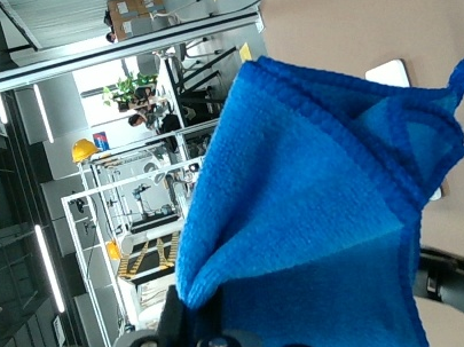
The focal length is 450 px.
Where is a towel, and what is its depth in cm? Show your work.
Position in the image: (314, 238)
Opposite edges: (201, 167), (421, 219)
Size in the image = √((421 - 201)² + (219 - 167)²) = 226 px
True size ≈ 7.8 cm
Distance = focal length × true size / size in the image = 450 × 7.8 / 226 = 15.5 cm
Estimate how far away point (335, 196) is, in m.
0.15
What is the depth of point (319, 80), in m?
0.15
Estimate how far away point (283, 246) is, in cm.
15.0
